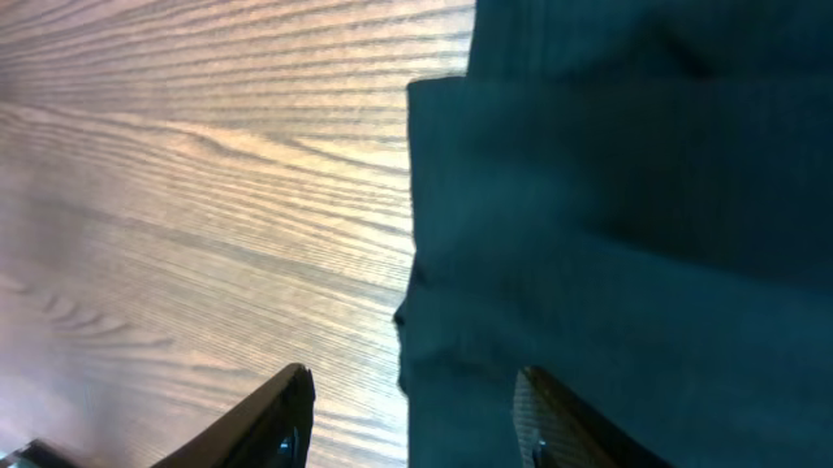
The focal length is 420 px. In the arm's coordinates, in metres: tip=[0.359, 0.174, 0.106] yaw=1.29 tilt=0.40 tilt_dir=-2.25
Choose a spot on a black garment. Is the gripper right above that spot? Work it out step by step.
Black garment: pixel (622, 147)
Going straight down, the gripper lands at: (476, 285)
Offset right in the image: about 0.040 m
Offset up in the image: about 0.051 m
Image right, in the arm's axes = (cos(yaw), sin(yaw)) = (cos(1.29), sin(1.29)) = (0.277, 0.961)
Image up, in the arm's axes = (-sin(yaw), cos(yaw)) = (-0.961, 0.277)
Move = offset right * image right + offset up * image up = 0.040 * (0.277, 0.961) + 0.051 * (-0.961, 0.277) = (-0.038, 0.053) m
Target = tip + move = (0.359, 0.174) + (-0.038, 0.053) = (0.321, 0.227) m
Distance to move = sqrt((-0.038)^2 + 0.053^2) = 0.065 m
Lined up (within 0.02 m)? 0.065 >= 0.02, so no
